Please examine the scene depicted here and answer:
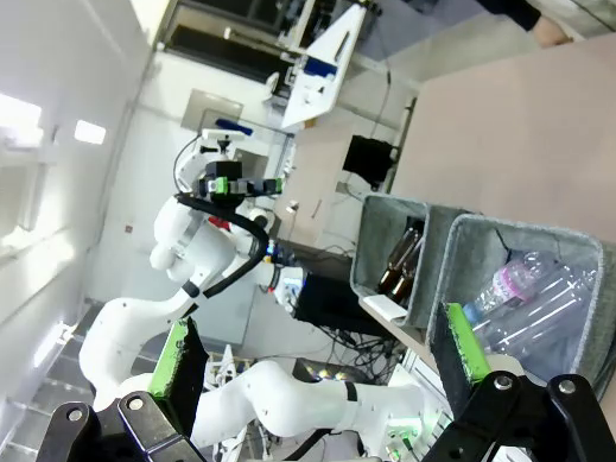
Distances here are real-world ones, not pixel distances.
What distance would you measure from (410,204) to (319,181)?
1.353m

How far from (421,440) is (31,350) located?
4008 millimetres

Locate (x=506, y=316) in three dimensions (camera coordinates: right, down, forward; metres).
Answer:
(0.298, 0.130, 0.596)

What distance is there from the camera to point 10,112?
86.47 inches

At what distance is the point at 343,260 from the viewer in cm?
242.0

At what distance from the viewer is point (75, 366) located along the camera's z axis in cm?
417.4

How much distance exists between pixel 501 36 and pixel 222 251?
7.042 ft

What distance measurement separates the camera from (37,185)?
115.80 inches

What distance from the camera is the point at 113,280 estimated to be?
17.797ft

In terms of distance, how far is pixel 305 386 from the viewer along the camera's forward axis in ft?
2.975

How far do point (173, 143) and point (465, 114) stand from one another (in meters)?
5.080

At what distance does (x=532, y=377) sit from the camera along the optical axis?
0.509 metres

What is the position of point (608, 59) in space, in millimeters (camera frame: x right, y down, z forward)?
(437, -245, 485)

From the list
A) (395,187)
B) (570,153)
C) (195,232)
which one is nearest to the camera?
(570,153)

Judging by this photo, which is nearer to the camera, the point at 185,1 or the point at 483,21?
the point at 483,21

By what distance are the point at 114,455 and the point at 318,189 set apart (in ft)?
6.753

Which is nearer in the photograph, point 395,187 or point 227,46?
point 395,187

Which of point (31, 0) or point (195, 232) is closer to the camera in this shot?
point (195, 232)

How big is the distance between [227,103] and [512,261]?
5325mm

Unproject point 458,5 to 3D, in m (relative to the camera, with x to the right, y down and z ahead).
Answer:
(1.090, -1.617, 2.691)

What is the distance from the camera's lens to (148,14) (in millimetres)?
4722

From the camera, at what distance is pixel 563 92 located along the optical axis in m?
0.576

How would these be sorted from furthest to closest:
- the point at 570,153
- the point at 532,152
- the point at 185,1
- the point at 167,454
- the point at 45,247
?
the point at 185,1 > the point at 45,247 > the point at 532,152 > the point at 570,153 > the point at 167,454
